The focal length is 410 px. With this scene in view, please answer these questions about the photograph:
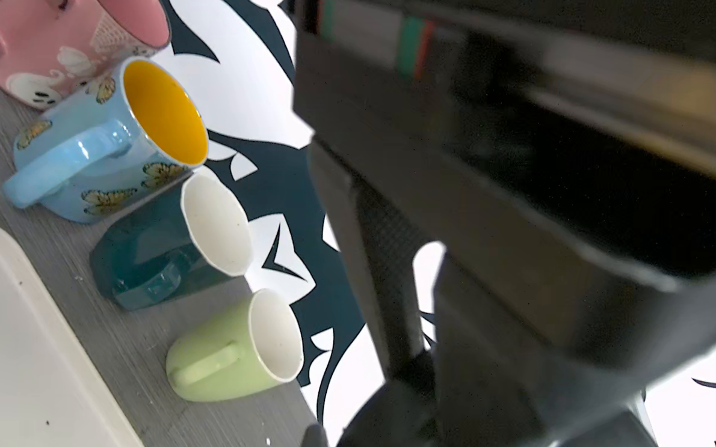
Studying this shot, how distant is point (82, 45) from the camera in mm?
312

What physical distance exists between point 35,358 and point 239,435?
0.214 m

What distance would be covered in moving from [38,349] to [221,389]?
132 mm

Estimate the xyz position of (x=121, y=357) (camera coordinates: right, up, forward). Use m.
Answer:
(-0.194, -0.105, 0.338)

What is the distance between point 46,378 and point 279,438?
27.8 cm

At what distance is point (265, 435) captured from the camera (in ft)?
1.518

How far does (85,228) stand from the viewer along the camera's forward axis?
14.02 inches

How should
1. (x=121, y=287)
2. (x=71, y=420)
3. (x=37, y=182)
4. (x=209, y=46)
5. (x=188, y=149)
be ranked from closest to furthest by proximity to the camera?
1. (x=37, y=182)
2. (x=71, y=420)
3. (x=121, y=287)
4. (x=188, y=149)
5. (x=209, y=46)

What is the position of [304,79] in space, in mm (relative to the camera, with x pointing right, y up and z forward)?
(-9, 24, 73)

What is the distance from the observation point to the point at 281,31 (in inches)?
20.48

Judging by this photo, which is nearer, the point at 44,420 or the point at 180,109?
the point at 44,420

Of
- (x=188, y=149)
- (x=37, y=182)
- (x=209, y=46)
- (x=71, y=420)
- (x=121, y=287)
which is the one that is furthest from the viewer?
(x=209, y=46)

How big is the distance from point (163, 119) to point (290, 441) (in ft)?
1.237

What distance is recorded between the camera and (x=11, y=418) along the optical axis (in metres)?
0.253

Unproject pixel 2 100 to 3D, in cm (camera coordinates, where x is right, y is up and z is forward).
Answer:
(-27.7, 9.0, 33.5)

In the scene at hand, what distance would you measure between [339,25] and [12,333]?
321mm

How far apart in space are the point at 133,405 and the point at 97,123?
0.207 metres

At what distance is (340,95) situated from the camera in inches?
2.51

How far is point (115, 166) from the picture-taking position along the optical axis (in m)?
0.301

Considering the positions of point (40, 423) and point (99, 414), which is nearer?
point (40, 423)

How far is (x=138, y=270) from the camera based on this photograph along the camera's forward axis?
31.2 centimetres

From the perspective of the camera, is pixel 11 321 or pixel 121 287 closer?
pixel 11 321

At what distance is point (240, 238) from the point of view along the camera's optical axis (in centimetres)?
37.1
